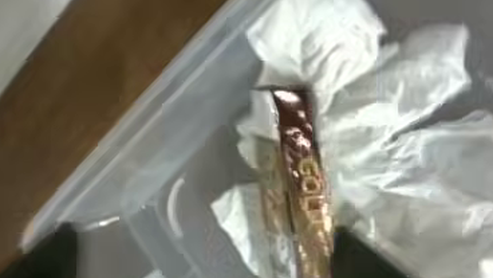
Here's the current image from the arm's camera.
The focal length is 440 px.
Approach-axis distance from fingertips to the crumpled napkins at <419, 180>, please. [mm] around 108 mm
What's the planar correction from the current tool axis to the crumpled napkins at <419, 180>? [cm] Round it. 11 cm to the right / 6 cm down
